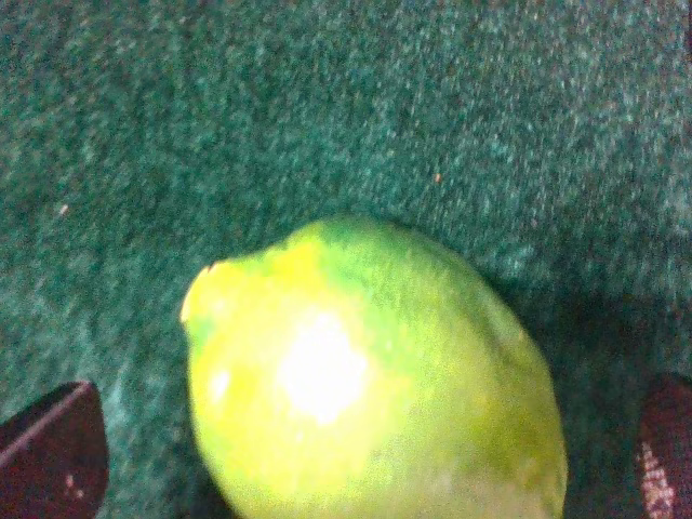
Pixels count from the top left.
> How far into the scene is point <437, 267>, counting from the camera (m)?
0.121 metres.
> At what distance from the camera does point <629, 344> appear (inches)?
7.0 inches.
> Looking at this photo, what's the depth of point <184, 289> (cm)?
16.5 centimetres.
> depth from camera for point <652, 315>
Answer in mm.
177 millimetres.
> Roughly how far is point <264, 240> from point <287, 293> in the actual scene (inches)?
2.1 inches.
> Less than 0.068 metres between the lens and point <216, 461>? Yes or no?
No.
